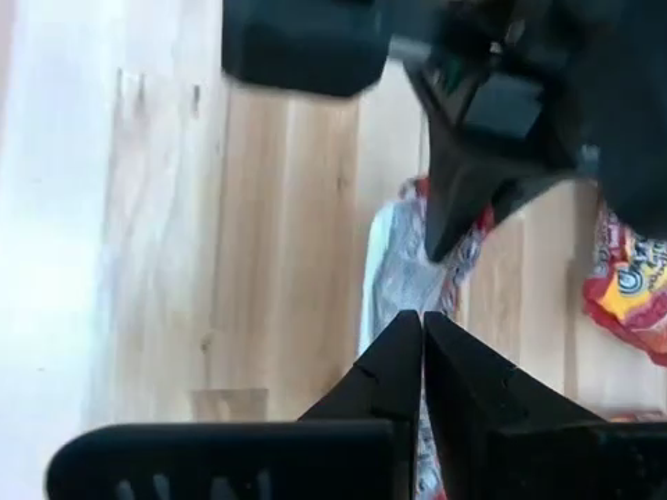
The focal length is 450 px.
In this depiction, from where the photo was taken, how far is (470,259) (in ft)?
0.543

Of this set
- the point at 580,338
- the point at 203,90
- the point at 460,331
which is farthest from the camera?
the point at 580,338

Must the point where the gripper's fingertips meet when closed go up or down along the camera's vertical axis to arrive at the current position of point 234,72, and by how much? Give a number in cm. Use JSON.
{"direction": "up", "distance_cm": 5.6}

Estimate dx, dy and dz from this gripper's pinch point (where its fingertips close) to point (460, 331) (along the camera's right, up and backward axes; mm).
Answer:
(5, 3, 17)

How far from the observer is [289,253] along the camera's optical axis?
0.262 metres

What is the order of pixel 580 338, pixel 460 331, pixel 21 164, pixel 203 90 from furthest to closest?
pixel 580 338 → pixel 203 90 → pixel 21 164 → pixel 460 331

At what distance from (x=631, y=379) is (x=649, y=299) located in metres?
0.095

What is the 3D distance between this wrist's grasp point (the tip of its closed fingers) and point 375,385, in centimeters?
4.3

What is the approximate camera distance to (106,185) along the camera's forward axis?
235 mm

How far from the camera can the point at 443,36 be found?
0.114 meters

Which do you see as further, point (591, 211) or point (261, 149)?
point (591, 211)

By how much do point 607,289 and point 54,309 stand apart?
0.320 meters

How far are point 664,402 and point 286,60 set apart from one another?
42.4 cm

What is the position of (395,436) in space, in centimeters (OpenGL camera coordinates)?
(0.5, -1.5, -3.5)

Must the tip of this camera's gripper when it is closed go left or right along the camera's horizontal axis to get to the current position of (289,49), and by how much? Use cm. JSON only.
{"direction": "left", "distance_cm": 3.0}

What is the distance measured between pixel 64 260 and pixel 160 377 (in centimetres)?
7.3

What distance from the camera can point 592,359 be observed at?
0.329 m

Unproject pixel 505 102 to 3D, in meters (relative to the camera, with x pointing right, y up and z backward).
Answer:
(0.045, 0.039, -0.114)

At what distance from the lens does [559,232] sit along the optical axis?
1.073 ft

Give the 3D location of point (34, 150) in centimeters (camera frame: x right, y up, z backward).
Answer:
(-14.1, 4.7, -22.7)

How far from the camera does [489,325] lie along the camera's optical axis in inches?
11.88

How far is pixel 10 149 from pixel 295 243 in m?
0.141

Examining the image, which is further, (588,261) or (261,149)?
(588,261)

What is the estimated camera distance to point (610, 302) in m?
0.285

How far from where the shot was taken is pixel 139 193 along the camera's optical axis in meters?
0.240

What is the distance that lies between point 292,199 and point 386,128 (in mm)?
79

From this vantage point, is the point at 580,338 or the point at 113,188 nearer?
the point at 113,188
